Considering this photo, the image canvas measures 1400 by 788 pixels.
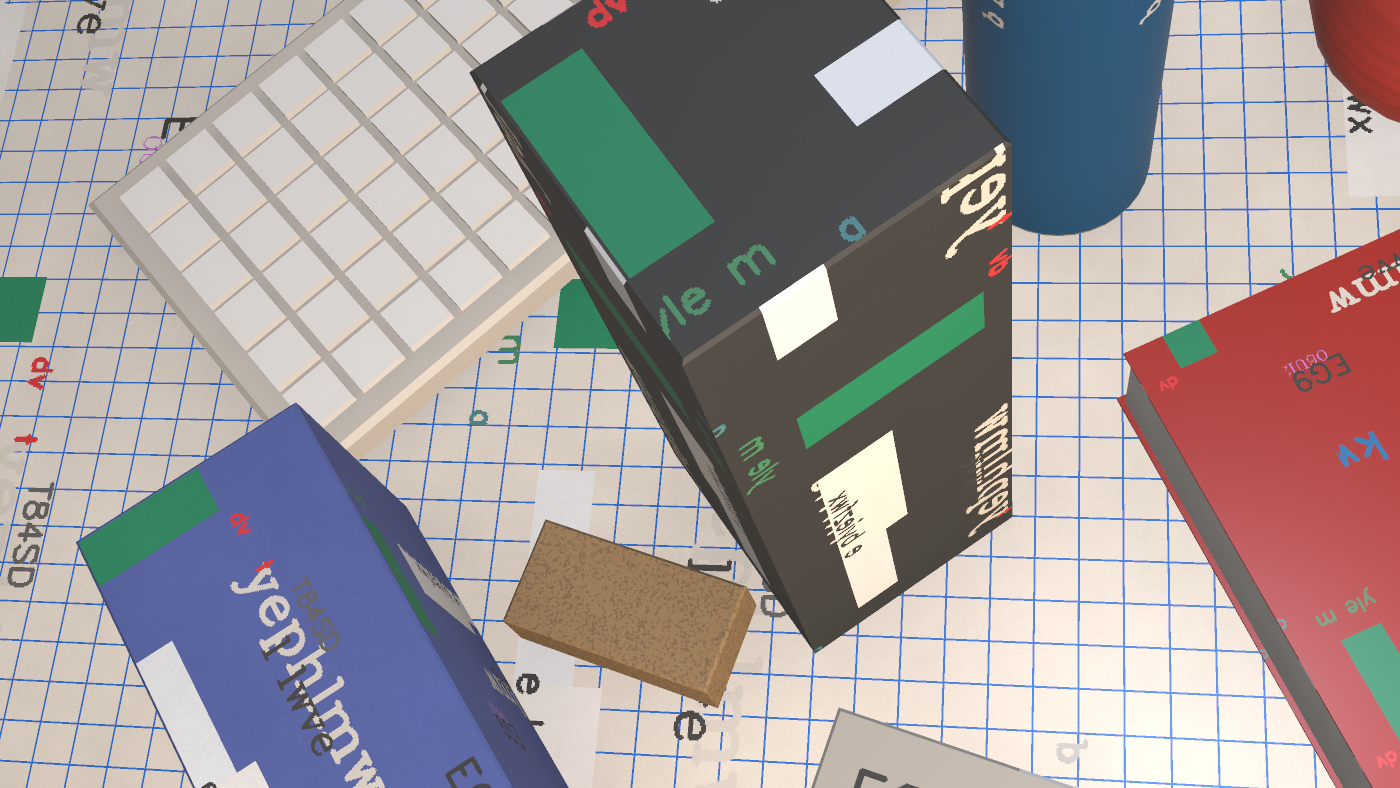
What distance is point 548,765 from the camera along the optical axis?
0.47 m

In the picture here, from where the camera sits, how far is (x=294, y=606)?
16.36 inches

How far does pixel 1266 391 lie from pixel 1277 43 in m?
0.13

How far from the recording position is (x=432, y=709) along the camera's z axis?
1.314 ft

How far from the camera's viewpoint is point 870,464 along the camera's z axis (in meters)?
0.38

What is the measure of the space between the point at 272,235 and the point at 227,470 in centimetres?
12.9

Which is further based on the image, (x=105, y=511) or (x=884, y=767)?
(x=105, y=511)

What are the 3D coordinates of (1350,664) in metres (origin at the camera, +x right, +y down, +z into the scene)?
(0.159, 0.066, 0.423)

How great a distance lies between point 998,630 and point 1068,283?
106mm

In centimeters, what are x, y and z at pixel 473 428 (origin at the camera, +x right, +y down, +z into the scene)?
(-6.8, 1.0, 52.3)

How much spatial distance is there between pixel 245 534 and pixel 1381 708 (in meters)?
0.28

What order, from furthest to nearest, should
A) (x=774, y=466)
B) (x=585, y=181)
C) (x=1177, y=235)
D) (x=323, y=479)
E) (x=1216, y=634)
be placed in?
1. (x=1177, y=235)
2. (x=1216, y=634)
3. (x=323, y=479)
4. (x=774, y=466)
5. (x=585, y=181)

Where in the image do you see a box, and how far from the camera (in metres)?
(788, 271), 0.289 metres

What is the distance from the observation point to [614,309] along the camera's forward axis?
354 mm

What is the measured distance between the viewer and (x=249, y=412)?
1.765 ft

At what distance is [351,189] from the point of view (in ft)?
1.79

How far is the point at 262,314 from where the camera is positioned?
0.53 meters

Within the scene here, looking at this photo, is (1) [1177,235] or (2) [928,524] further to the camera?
(1) [1177,235]
